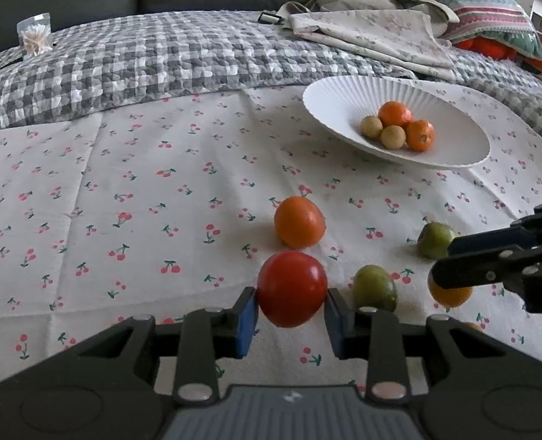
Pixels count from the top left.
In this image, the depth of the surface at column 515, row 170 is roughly 32.8 centimetres.
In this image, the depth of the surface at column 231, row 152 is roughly 31.5 centimetres.
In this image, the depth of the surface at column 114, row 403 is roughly 5.4 centimetres.
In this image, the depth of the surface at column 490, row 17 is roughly 53.7 centimetres.
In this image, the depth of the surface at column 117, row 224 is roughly 24.4 centimetres.
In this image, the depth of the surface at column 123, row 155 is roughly 31.2 centimetres.
